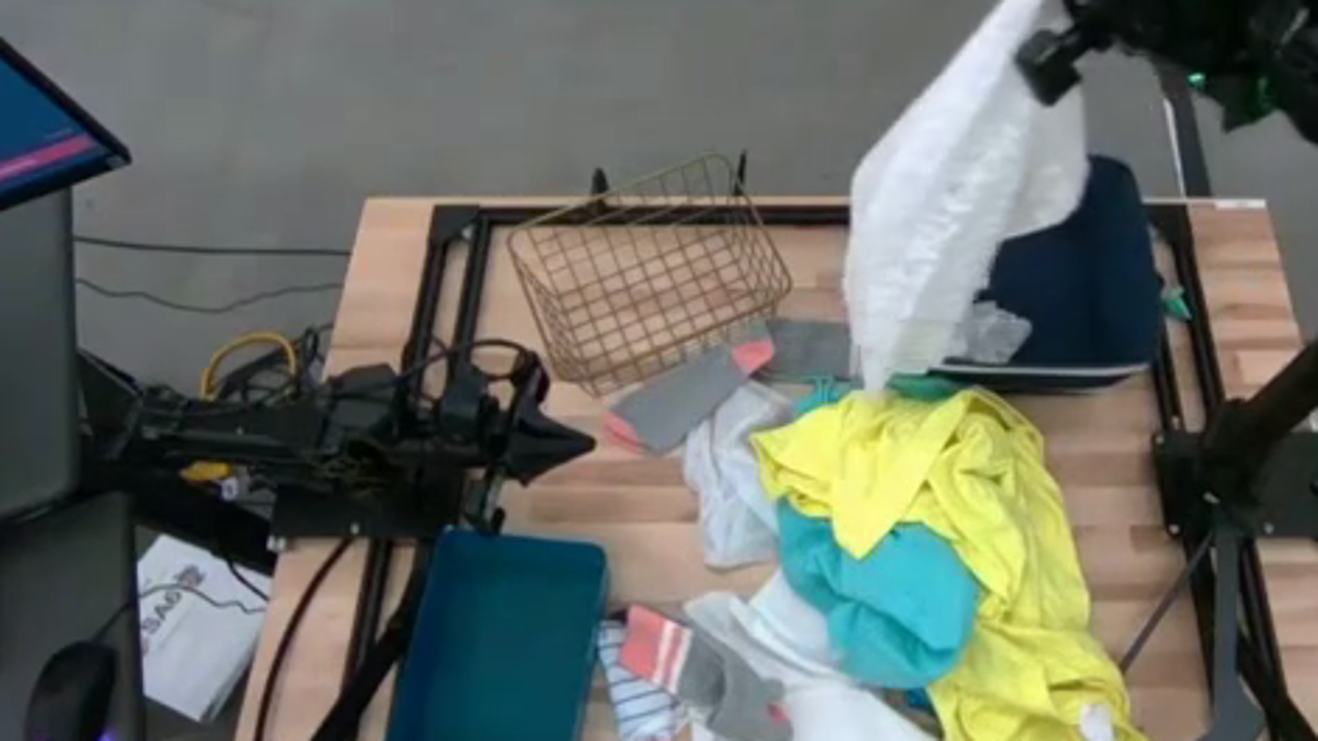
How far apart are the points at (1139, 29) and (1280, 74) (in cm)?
11.2
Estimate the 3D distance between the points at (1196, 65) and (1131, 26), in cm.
6.6
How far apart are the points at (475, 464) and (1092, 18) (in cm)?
65.4
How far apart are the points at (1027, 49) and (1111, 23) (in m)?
0.06
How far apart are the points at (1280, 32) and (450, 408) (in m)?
0.69
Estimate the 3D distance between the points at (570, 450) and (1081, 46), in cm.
55.9
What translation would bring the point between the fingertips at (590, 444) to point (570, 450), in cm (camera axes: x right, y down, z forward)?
-1.7, 0.5, -0.6
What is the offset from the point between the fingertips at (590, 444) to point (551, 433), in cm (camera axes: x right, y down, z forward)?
-3.7, -1.1, -0.1
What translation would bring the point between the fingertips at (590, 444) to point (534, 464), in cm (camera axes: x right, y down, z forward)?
-5.5, 2.0, 0.7
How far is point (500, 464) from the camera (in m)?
0.82
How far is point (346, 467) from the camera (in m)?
0.85
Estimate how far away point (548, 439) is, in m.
0.85
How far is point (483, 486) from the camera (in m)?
0.79
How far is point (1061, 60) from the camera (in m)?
0.65
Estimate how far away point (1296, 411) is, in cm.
79.9
